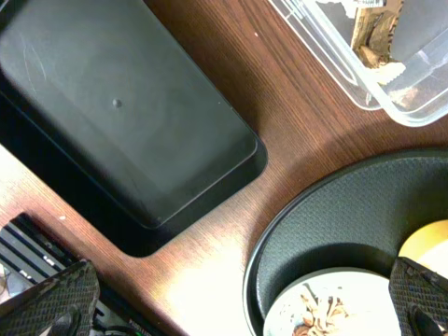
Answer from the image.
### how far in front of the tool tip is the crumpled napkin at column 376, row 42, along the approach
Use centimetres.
19.3cm

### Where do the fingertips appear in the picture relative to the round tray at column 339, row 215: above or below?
below

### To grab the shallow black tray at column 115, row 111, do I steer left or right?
left

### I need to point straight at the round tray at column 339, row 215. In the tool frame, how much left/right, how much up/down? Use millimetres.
right: 101mm and down: 117mm

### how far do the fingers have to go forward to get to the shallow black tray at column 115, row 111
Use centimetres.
22.4cm

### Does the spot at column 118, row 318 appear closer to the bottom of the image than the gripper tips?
yes

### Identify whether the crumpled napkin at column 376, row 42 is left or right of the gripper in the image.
right

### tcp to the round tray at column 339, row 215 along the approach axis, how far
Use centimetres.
20.2cm

